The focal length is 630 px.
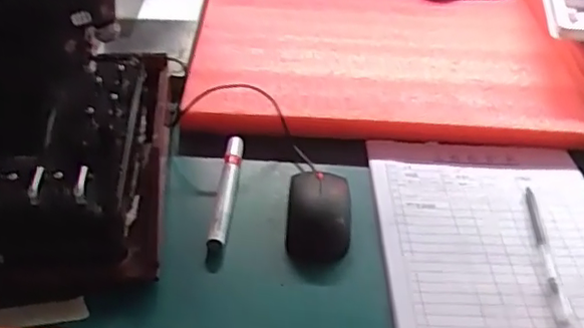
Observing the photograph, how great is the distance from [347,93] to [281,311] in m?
0.255

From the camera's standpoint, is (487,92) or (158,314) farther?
(487,92)

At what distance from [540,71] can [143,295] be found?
1.585ft

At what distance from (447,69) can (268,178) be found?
9.92 inches

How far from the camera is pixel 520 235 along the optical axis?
0.546 metres

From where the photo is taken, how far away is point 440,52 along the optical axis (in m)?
0.725

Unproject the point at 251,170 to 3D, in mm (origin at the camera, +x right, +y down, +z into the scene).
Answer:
(-39, 6, 600)

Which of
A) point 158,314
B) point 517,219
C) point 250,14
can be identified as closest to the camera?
point 158,314

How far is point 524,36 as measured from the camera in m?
0.733

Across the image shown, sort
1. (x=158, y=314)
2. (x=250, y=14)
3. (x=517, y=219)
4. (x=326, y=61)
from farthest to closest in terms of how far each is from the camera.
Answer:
1. (x=250, y=14)
2. (x=326, y=61)
3. (x=517, y=219)
4. (x=158, y=314)

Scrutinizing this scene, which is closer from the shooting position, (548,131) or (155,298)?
(155,298)

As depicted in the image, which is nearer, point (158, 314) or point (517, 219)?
point (158, 314)

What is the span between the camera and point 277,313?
0.484 metres

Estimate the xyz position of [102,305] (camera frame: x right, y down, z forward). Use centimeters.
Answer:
(-14.3, 10.7, 47.5)

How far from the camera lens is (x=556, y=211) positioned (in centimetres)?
57.3

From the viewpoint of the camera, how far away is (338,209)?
0.524m

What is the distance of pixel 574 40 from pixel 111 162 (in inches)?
19.51

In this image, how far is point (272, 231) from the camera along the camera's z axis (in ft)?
1.776

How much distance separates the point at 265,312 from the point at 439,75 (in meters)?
0.345

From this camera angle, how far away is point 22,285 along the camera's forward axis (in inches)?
18.54

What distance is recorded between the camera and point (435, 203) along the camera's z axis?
22.49 inches

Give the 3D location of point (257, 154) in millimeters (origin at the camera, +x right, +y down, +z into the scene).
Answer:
(-33, -9, 606)

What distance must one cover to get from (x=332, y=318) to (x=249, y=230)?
0.372 ft
